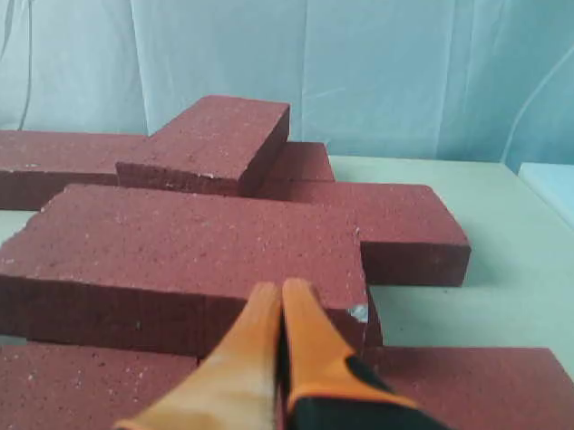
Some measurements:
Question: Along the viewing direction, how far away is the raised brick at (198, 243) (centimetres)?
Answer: 30.3 centimetres

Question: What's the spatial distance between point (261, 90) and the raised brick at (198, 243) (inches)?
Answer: 16.9 inches

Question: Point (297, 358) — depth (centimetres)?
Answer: 8.1 centimetres

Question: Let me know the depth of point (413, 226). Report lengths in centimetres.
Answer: 44.1 centimetres

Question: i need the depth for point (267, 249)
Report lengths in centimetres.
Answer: 29.9 centimetres

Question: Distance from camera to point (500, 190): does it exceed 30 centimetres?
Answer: yes

